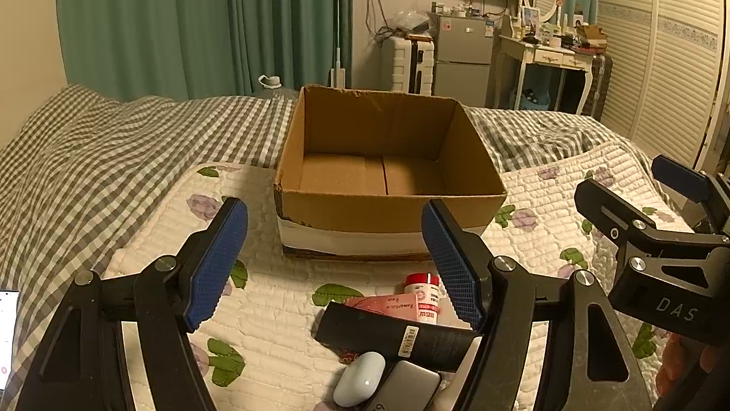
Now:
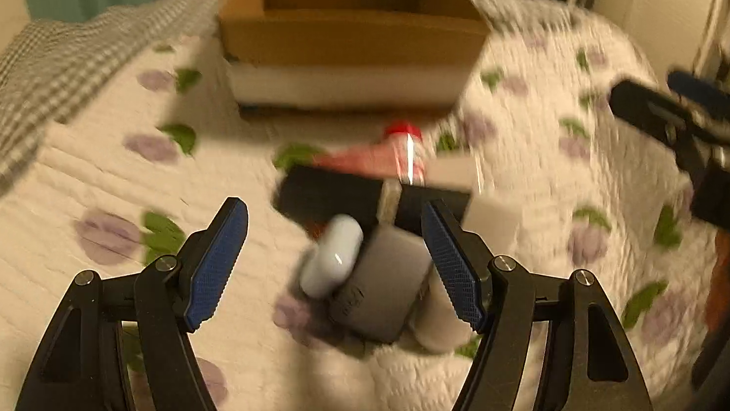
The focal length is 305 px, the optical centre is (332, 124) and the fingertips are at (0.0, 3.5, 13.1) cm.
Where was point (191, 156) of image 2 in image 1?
[243, 289]
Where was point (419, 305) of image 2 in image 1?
out of view
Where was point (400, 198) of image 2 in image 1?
[416, 336]
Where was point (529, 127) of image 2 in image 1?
[533, 260]
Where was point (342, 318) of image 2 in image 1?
out of view
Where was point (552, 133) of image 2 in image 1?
[553, 264]
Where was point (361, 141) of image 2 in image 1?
[387, 283]
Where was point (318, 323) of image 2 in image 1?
out of view
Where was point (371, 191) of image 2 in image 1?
[394, 332]
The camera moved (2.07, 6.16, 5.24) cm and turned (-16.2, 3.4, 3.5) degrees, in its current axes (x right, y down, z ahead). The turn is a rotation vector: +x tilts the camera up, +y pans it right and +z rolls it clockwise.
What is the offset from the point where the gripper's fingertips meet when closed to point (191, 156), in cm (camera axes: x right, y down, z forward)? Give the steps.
Same point in image 1: (243, 289)
Lens distortion: noticeable, but triangulation still works here
With the camera's turn undone = (243, 289) rotated by (16.2, -3.4, -3.5) degrees = (240, 197)
Disparity in x = 240 - 191 = 49 px
Pixels from centre = 240 - 332 = -92 px
Depth = (focal length · move right - pixels from centre · move ahead) / disparity = (305 · 2.07 - (-92) · 5.24) / 49 = (631.35 - (-482.08)) / 49 = 1113.43 / 49 = 22.7 cm
Right of the camera ≈ -11.5 cm
Down from the camera ≈ 2.5 cm
Offset = (right, down, depth) - fingertips = (-11.5, 2.5, 22.7) - (0.0, 3.5, 13.1) = (-11.5, -1.0, 9.6) cm
Between the fingers? no
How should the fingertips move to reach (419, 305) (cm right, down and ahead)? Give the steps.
Same point in image 1: out of view, so can't triangulate
Depth ≈ 14.3 cm
Right of the camera ≈ 4.8 cm
Down from the camera ≈ 10.0 cm
Offset = (right, down, depth) - fingertips = (4.8, 10.0, 14.3) - (0.0, 3.5, 13.1) = (4.8, 6.5, 1.2) cm
Between the fingers? no
